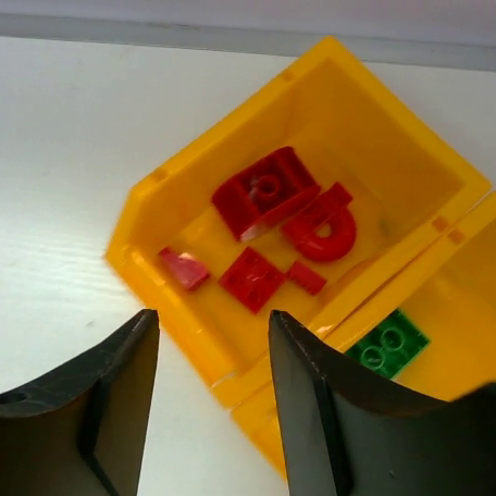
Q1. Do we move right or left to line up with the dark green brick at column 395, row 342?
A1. Right.

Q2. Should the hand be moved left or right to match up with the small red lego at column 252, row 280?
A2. Right.

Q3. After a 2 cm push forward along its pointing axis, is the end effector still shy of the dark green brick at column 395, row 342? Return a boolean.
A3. True

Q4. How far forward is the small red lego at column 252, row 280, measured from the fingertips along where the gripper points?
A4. 0.082 m.

